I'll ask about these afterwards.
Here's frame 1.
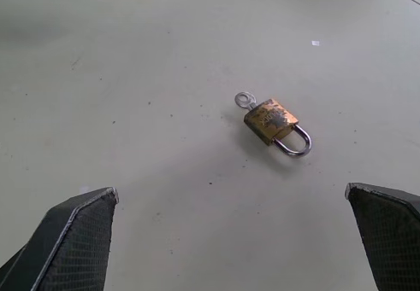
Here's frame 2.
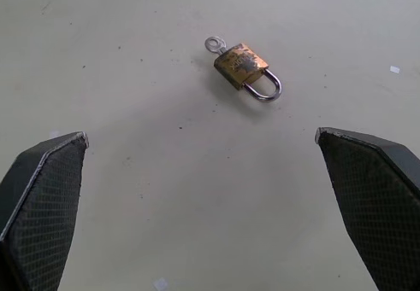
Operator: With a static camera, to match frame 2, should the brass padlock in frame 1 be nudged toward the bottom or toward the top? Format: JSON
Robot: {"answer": "toward the top"}
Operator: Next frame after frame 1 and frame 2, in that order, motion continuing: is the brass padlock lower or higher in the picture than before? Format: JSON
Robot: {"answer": "higher"}
